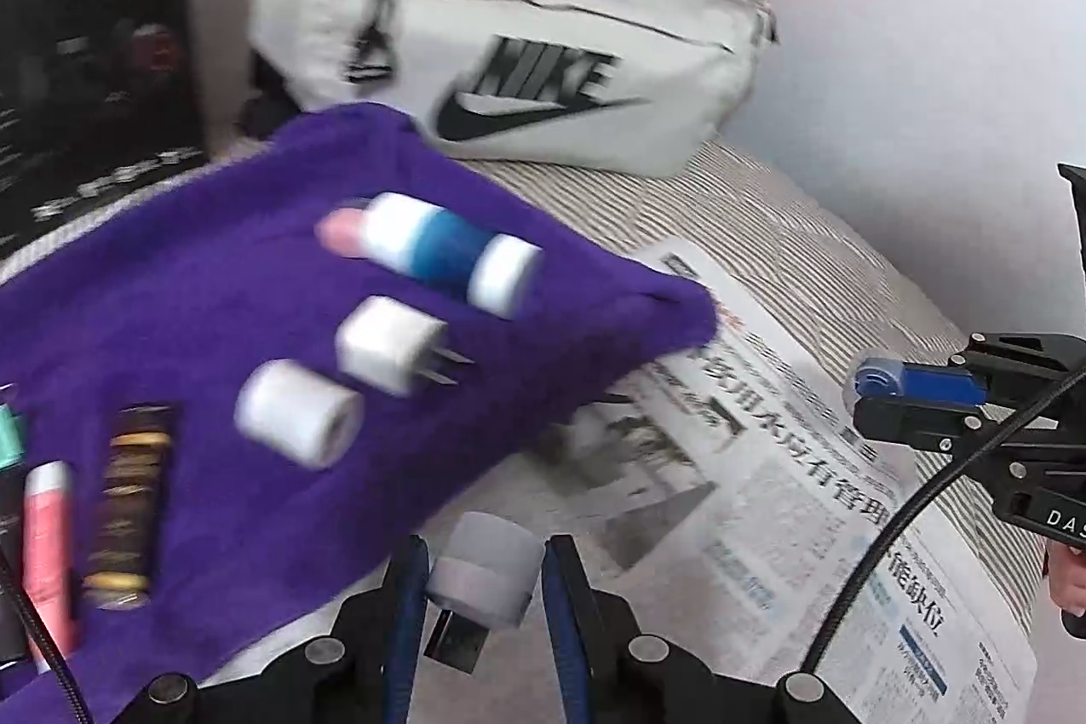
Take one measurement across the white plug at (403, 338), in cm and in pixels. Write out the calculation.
Physical span ≈ 3.3 cm
Opposite edges: (380, 389), (417, 310)
Span in pixels = √((417 − 380)² + (389 − 310)²) = 87 px
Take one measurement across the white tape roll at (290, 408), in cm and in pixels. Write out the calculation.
Physical span ≈ 2.9 cm
Opposite edges: (279, 452), (317, 375)
Span in pixels = √((317 − 279)² + (452 − 375)²) = 86 px
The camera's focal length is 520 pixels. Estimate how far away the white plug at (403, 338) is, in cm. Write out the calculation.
Depth = focal length × physical span / span in pixels = 520 × 3.3 / 87 = 19.7 cm
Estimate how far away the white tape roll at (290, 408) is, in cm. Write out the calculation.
Depth = focal length × physical span / span in pixels = 520 × 2.9 / 86 = 17.5 cm
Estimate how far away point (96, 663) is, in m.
0.101
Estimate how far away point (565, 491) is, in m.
0.191
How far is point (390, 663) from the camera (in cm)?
7.8
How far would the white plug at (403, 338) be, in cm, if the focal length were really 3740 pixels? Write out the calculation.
Depth = focal length × physical span / span in pixels = 3740 × 3.3 / 87 = 141.9 cm
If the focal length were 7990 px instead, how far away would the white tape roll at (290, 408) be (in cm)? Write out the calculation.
Depth = focal length × physical span / span in pixels = 7990 × 2.9 / 86 = 269.4 cm
